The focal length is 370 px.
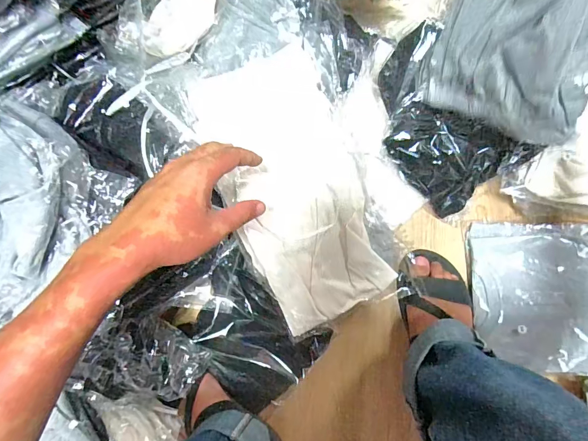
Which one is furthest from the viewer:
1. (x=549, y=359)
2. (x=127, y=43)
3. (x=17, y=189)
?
(x=549, y=359)

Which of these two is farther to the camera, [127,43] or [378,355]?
[378,355]

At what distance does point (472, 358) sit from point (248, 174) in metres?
0.332

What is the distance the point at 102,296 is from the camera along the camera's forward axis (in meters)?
0.265

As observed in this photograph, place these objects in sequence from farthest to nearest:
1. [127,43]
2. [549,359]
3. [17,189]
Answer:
[549,359] > [127,43] > [17,189]

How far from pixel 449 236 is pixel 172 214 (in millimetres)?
479

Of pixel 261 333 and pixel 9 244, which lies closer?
pixel 9 244

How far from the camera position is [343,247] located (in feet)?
1.734

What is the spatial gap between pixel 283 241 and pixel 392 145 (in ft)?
0.761

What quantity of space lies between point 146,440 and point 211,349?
0.501ft

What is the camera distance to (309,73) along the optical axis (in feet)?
1.605

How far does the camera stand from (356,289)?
54.6cm

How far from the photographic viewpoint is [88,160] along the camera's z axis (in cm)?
40.1

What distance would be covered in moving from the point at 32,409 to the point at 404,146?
533 mm

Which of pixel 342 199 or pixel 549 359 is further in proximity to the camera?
pixel 549 359

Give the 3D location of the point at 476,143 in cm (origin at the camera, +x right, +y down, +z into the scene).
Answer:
(26.8, -11.3, 54.0)

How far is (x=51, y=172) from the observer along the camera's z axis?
340 mm

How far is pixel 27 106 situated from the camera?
0.426 metres

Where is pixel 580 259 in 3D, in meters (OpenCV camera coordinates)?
(0.433, 0.059, 0.556)

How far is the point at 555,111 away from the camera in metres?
0.400

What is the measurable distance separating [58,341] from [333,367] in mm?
460

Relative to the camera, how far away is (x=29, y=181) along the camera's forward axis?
1.110 ft

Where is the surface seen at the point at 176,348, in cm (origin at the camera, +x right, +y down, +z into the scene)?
(-17.6, 19.2, 55.0)
